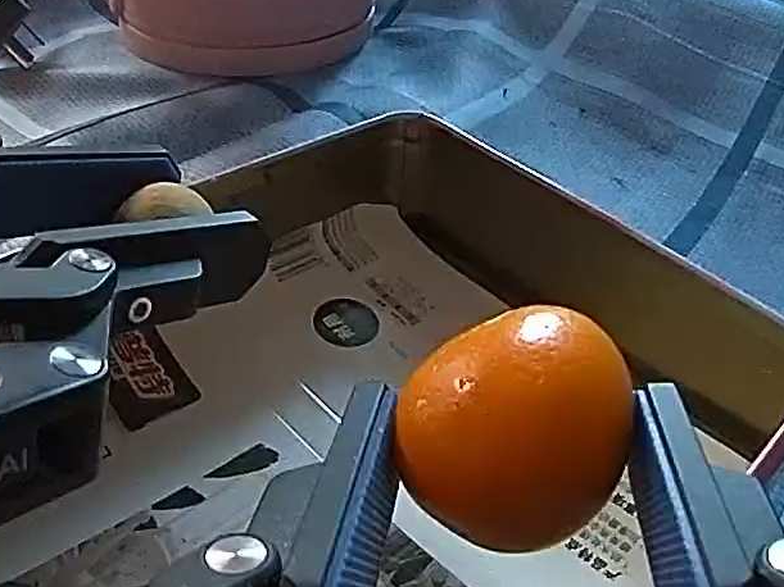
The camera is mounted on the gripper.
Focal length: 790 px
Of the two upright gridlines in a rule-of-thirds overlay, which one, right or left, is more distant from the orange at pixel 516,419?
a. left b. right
a.
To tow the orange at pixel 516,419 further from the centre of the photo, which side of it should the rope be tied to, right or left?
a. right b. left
a.
